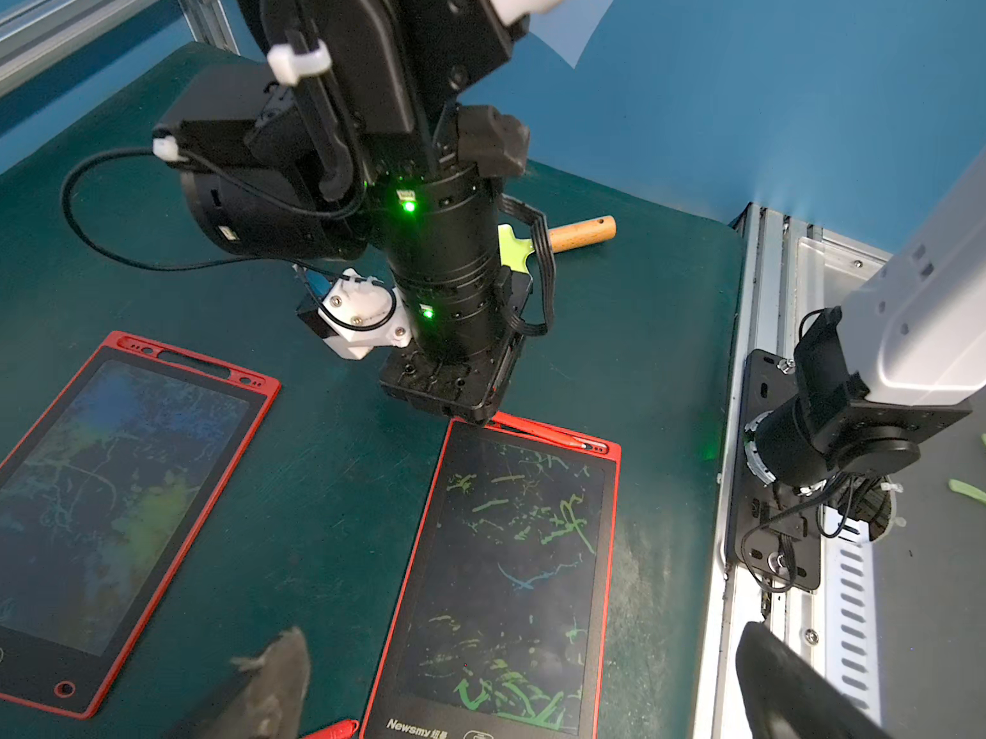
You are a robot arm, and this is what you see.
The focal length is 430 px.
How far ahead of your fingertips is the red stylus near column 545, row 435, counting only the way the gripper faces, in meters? 0.239
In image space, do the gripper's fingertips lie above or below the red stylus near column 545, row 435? below
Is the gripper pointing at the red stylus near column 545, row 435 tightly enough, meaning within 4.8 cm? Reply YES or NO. NO
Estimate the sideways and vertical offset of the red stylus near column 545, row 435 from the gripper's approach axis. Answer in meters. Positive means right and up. [0.021, -0.104]
